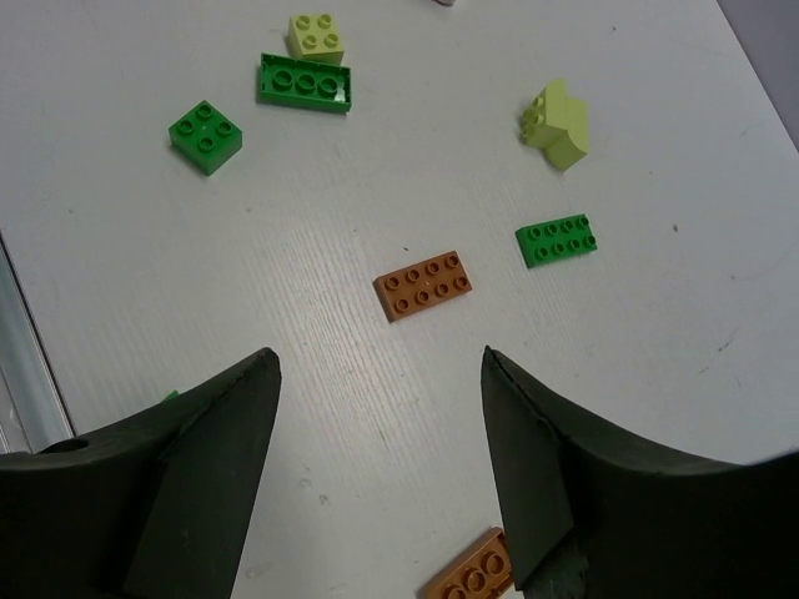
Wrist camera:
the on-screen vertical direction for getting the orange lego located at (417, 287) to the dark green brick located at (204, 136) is up
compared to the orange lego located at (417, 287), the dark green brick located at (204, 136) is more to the left in this shot.
